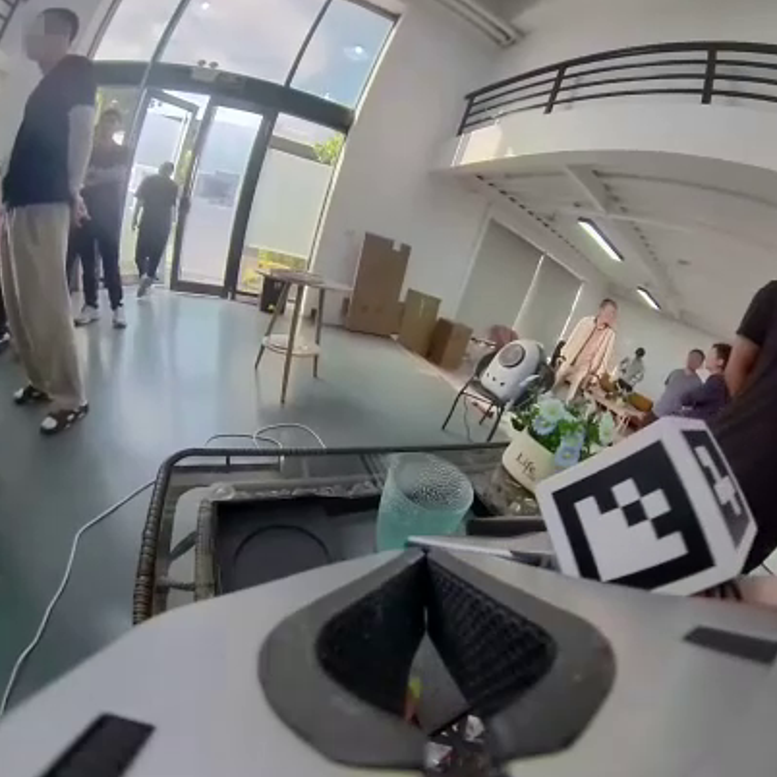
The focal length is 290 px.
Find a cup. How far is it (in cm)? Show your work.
Location: (424, 497)
Opposite edges: (379, 502), (472, 502)
Size in pixels = 472 - 379 = 93 px
Real size ≈ 8.0 cm
Distance = focal length · real size / size in pixels = 290 · 8.0 / 93 = 24.9 cm
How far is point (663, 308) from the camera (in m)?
4.231
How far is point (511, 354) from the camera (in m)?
1.715
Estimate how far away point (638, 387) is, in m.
4.803
